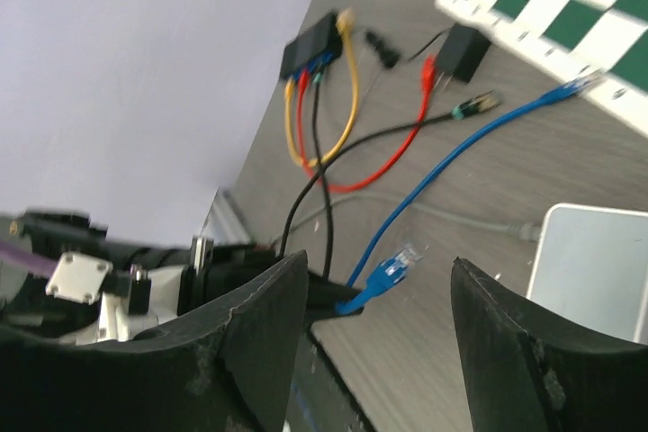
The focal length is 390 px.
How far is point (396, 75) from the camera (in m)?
0.46
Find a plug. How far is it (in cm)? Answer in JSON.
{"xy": [466, 44], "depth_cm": 35.7}
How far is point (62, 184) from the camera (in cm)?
67.4
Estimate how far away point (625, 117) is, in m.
0.26
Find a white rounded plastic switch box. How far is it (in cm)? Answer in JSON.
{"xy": [601, 256], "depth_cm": 23.7}
